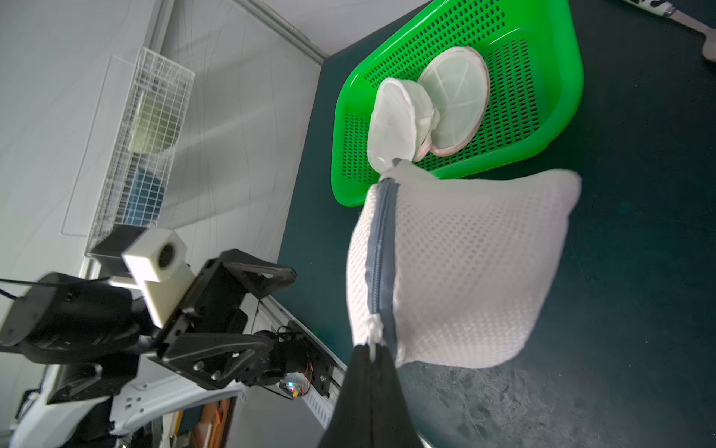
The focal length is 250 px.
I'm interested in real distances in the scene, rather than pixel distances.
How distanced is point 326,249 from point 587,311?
0.478 meters

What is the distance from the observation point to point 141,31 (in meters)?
0.553

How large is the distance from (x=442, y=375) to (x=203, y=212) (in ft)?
2.181

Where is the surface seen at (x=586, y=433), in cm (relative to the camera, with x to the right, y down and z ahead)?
(21.9, 20.1, 25.1)

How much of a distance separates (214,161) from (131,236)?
53.6 centimetres

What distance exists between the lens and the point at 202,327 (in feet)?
0.740

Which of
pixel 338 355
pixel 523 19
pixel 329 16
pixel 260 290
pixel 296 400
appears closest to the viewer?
pixel 260 290

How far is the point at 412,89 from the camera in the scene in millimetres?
410

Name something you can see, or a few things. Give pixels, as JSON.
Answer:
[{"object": "bag", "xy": [465, 272]}]

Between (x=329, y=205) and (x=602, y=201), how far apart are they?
50.6 centimetres

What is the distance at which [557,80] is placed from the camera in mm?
264

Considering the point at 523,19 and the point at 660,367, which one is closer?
the point at 660,367

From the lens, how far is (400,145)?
0.444 metres

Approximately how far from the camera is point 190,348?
0.665 ft

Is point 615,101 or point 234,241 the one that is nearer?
point 615,101

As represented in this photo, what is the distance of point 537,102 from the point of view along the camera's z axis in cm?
34.3

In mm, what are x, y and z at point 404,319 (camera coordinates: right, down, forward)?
(15, 37, 100)

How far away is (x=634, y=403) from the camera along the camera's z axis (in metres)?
0.235
